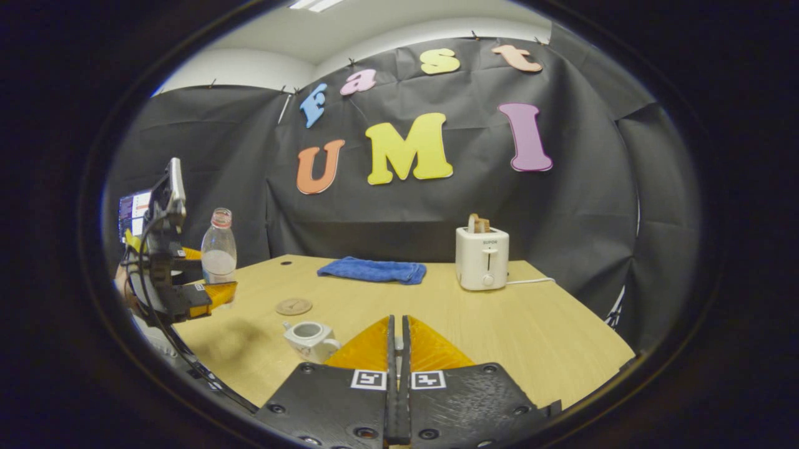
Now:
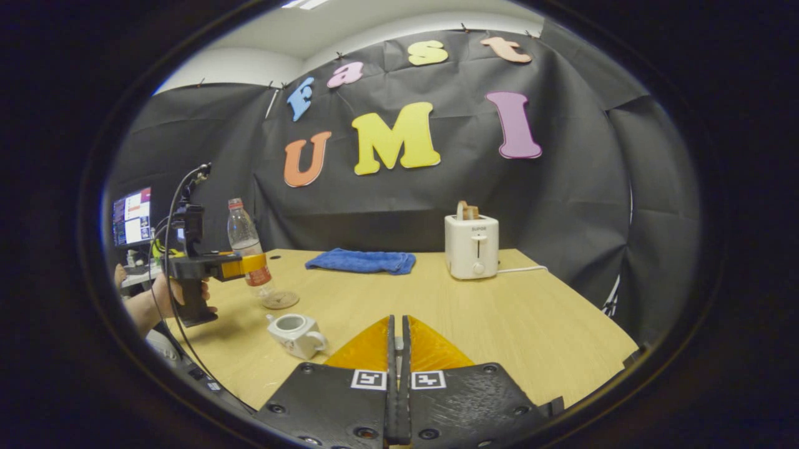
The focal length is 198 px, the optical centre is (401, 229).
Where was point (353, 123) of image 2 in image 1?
[367, 132]
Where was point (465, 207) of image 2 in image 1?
[477, 220]
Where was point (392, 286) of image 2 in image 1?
[404, 295]
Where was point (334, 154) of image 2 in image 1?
[348, 163]
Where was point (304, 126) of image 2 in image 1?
[318, 134]
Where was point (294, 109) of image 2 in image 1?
[308, 115]
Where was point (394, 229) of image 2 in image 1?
[406, 239]
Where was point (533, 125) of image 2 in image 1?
[544, 136]
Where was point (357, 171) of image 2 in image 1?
[370, 180]
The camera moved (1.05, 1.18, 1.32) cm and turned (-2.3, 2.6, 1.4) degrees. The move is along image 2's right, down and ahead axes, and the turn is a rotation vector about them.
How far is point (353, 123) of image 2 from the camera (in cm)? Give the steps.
In image 1: (367, 132)
Lens distortion: too large to triangulate
Estimated depth ≈ 75.2 cm
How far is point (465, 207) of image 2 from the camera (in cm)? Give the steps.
In image 1: (477, 220)
Lens distortion: small
Corrected for the turn = (477, 220) rotated by (2.3, -2.6, -1.4) degrees = (467, 211)
Parallax in y = 211 - 207 = 4 px, too small to triangulate
Estimated depth ≈ 52.1 cm
